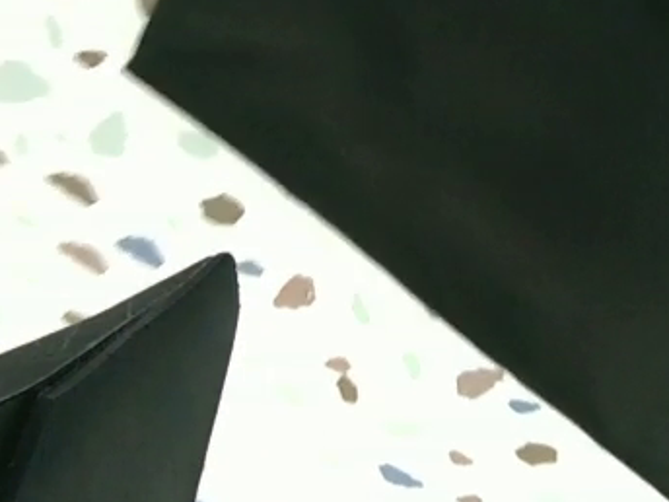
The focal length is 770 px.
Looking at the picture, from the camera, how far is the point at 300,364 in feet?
0.987

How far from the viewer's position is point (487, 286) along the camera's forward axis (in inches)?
9.60

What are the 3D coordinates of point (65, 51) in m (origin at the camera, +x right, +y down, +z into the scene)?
(-0.085, -0.064, 0.256)

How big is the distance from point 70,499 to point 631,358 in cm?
19.1

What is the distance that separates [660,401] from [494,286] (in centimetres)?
7.0

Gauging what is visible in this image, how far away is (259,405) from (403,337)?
0.078m

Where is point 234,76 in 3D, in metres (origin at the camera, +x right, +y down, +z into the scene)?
(-0.030, -0.053, 0.234)

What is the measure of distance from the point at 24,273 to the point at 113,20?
4.92 inches

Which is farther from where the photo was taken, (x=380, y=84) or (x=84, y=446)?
(x=380, y=84)

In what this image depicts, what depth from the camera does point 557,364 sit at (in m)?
0.253

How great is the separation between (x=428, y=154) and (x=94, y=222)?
0.445 ft

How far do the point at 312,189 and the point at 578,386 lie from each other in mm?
111

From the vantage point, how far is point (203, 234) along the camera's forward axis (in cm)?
28.0

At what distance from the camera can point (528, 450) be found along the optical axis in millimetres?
286

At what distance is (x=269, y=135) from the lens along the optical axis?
0.790 feet

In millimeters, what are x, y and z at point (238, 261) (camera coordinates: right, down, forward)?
(-33, 3, 281)

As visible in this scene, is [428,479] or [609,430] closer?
[609,430]

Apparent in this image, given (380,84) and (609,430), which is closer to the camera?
(380,84)

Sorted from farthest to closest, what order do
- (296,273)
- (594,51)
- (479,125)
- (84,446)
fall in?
(296,273)
(479,125)
(594,51)
(84,446)

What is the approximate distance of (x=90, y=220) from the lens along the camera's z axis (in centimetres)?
29.5

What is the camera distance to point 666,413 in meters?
0.250

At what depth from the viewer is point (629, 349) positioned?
23.7 cm

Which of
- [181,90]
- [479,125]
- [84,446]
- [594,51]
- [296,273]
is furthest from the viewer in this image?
[296,273]
